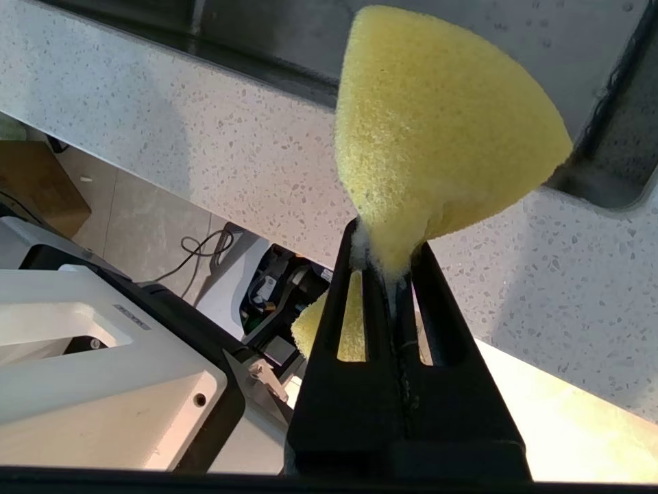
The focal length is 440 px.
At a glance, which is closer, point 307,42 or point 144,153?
point 144,153

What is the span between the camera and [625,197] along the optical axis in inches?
9.77

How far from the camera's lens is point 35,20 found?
14.42 inches

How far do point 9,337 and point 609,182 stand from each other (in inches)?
17.33

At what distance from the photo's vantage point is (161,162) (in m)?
0.345

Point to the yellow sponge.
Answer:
[442, 124]

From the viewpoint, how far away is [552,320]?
25.7 cm

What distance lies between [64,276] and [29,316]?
67mm

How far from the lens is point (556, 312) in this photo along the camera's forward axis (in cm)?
25.5

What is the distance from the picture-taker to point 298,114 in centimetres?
29.5

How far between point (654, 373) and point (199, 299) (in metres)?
1.070

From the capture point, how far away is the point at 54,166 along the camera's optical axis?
157.0 centimetres

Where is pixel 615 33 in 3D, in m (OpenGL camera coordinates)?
(0.252, 0.188, -0.377)

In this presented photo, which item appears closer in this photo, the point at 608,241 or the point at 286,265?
the point at 608,241

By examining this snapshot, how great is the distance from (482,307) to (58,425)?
0.256m

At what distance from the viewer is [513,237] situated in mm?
257

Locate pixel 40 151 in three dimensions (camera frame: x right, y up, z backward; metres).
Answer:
(-1.003, 0.333, -1.556)

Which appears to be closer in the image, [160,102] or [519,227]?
[519,227]
